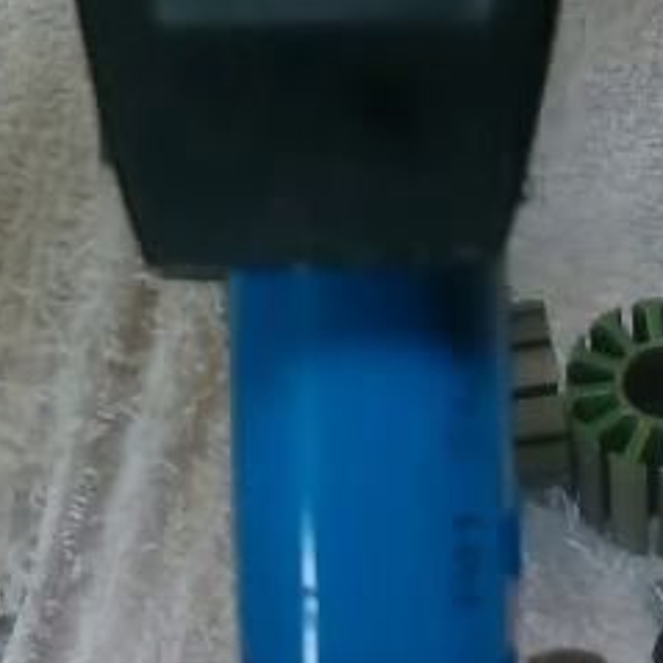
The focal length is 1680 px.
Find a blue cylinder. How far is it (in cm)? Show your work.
Location: (370, 575)
Endpoints: (239, 590), (511, 585)
Size in pixels = √((511 - 239)² + (590 - 585)²) = 272 px
Real size ≈ 1.8 cm
Depth = focal length × real size / size in pixels = 1680 × 1.8 / 272 = 11.1 cm
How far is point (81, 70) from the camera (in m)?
0.461
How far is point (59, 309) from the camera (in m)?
0.417
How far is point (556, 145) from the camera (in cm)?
42.1
